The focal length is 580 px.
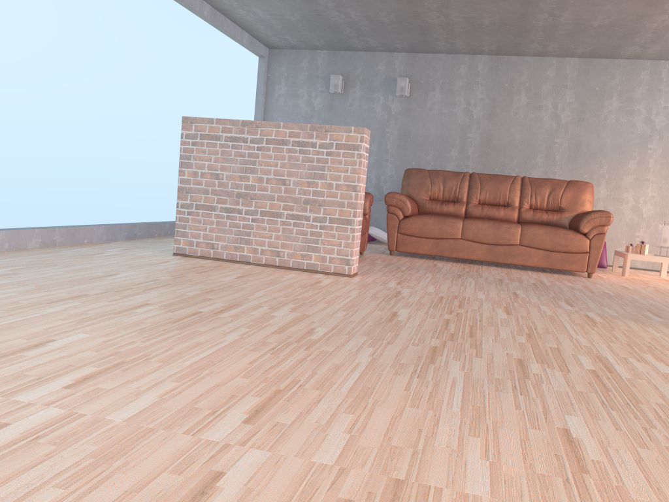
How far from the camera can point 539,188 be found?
6266mm

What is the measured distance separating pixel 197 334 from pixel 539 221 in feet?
15.8

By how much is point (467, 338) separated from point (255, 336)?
3.09 ft

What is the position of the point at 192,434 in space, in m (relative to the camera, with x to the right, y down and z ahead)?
(-0.33, 0.42, 1.34)

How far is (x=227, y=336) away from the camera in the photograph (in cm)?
222

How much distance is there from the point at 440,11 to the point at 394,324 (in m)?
4.16

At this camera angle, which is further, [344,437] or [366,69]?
[366,69]

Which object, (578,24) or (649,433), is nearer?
(649,433)

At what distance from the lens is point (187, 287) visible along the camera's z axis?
3181 millimetres

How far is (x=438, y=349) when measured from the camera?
7.63ft

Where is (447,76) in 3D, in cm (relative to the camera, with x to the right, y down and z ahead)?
(145, -223, 739)

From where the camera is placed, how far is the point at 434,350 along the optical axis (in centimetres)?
231

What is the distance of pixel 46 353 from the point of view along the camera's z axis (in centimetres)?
183

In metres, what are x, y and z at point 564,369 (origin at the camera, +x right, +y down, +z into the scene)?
(0.87, 0.45, 2.19)

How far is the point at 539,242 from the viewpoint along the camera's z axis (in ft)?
18.3

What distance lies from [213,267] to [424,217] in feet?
8.54

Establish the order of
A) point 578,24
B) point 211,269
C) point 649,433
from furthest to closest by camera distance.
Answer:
point 578,24, point 211,269, point 649,433

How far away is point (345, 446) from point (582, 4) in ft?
17.1

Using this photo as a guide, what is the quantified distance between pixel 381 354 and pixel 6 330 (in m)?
1.34

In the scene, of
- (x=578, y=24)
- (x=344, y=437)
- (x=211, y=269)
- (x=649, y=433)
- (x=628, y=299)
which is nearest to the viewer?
(x=344, y=437)

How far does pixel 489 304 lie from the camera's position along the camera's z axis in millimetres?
3521

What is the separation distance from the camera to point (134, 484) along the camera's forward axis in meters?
1.10

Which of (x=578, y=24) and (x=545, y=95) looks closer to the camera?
(x=578, y=24)
